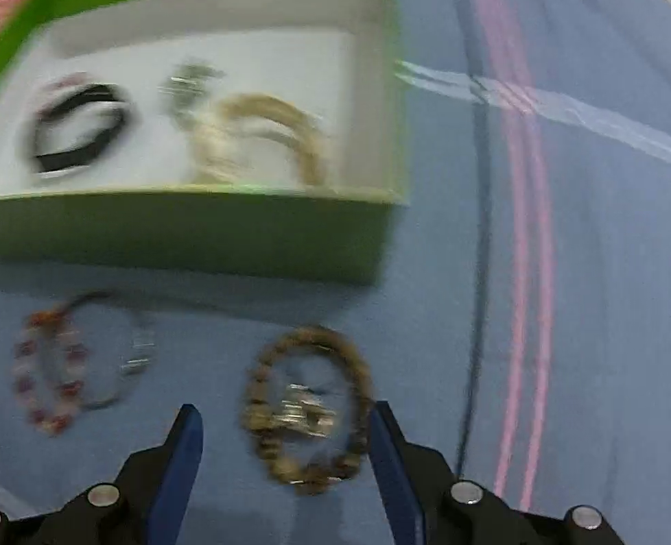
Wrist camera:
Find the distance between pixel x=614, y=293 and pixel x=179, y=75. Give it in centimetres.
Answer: Roughly 29.4 cm.
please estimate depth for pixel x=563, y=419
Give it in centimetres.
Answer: Roughly 16.5 cm.
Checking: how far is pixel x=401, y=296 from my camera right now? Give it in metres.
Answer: Roughly 0.189 m.
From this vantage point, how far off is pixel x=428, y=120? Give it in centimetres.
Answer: Roughly 23.0 cm.
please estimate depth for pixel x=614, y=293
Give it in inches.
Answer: Roughly 7.4 in.
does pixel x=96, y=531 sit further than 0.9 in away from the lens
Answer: Yes.
